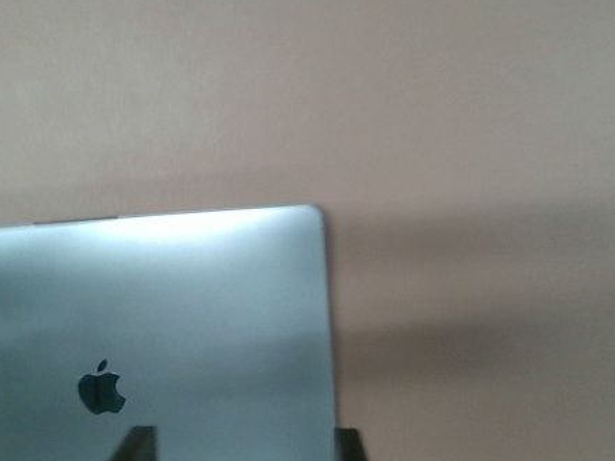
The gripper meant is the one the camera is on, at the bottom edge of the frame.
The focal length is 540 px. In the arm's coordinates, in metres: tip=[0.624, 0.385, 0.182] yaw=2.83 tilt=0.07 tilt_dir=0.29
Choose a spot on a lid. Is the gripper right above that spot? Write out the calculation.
Lid: at (112, 314)
Where the gripper would land: (278, 313)
Gap right in the picture: about -0.105 m
Gap up in the picture: about -0.001 m
Picture right, in the arm's axes = (cos(yaw), sin(yaw)) = (cos(2.83), sin(2.83)) = (-0.952, 0.307)
Picture up, in the arm's axes = (-sin(yaw), cos(yaw)) = (-0.307, -0.952)
Move = gap right * picture right + gap up * picture up = -0.105 * (-0.952, 0.307) + (-0.001) * (-0.307, -0.952) = (0.100, -0.031) m
Goal = tip + move = (0.624, 0.385) + (0.100, -0.031) = (0.724, 0.354) m
Length of the move = sqrt(0.100^2 + (-0.031)^2) = 0.105 m
Lined up (within 0.02 m)? 0.105 >= 0.02, so no
